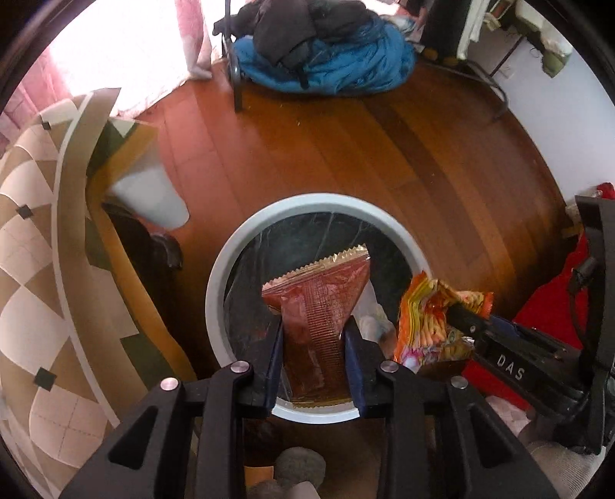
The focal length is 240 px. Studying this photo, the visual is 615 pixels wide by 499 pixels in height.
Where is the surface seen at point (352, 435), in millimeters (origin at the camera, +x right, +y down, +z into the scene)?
(103, 415, 439)

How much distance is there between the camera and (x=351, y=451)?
429mm

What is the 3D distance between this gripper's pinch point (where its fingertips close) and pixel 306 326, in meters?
0.024

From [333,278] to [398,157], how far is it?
2.061ft

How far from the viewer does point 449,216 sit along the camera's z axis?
0.587m

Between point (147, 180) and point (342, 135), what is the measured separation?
0.511 meters

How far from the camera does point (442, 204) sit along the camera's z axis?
0.592 m

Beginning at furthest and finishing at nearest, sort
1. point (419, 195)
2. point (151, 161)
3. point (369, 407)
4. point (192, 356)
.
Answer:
point (419, 195)
point (192, 356)
point (151, 161)
point (369, 407)

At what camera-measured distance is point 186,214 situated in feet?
1.538

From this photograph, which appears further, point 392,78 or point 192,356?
point 392,78

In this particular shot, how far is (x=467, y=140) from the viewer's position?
687 millimetres

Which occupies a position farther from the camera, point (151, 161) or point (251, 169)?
point (251, 169)

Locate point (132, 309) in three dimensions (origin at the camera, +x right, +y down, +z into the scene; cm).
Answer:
(-18.2, 5.0, 19.1)

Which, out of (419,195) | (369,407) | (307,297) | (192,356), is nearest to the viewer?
(369,407)

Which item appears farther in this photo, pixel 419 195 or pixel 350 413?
pixel 419 195

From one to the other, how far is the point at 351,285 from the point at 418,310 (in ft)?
0.212

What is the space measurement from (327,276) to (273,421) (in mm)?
473

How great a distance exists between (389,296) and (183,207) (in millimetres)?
440

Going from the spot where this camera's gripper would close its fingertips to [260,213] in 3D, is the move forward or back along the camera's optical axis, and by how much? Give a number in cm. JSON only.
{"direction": "forward", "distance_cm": 10.4}

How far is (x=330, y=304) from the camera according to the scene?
0.109 meters

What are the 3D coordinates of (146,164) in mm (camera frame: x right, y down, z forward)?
(-259, -153, 288)

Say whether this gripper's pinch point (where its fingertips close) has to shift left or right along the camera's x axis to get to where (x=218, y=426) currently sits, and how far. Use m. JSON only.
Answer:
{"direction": "left", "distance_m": 0.023}

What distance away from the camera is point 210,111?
56.5 cm

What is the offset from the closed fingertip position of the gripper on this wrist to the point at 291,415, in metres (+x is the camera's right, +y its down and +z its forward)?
(-0.016, 0.116, 0.064)

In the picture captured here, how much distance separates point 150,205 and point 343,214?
13.39 inches

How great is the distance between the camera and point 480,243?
587 mm

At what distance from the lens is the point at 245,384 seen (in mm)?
70
